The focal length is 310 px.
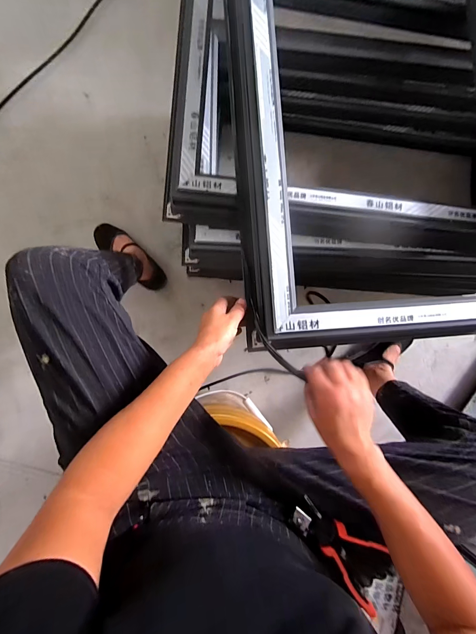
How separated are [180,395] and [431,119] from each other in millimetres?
1015

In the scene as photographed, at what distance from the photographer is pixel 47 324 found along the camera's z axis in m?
0.390

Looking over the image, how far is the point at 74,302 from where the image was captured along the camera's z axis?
411 mm

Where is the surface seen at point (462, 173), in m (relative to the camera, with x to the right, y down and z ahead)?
(0.687, -0.441, 0.939)

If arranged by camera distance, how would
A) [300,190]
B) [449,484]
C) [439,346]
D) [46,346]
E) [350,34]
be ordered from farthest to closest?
[439,346]
[350,34]
[300,190]
[449,484]
[46,346]

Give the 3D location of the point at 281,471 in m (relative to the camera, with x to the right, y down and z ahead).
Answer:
(0.067, 0.238, 0.472)

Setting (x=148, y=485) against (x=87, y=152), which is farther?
(x=87, y=152)

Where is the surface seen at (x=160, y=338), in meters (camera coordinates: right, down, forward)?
(-0.241, 0.066, 0.949)

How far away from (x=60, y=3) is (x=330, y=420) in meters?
1.368

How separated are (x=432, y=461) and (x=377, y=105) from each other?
913mm

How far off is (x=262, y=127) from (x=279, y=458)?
518 millimetres

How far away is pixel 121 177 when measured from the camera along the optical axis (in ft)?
3.038

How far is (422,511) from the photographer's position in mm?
380

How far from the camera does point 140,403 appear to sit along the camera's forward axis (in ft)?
1.235

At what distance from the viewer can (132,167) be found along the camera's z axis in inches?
36.53

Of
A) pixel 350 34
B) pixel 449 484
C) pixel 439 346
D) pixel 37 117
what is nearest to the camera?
pixel 449 484

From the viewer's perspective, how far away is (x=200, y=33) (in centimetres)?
55.4

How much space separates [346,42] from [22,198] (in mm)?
937

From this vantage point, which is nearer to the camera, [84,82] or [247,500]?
[247,500]

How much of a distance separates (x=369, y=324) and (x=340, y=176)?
785mm

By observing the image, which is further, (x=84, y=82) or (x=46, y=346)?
(x=84, y=82)

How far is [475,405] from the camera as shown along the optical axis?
3.047 feet

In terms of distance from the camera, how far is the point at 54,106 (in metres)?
0.893
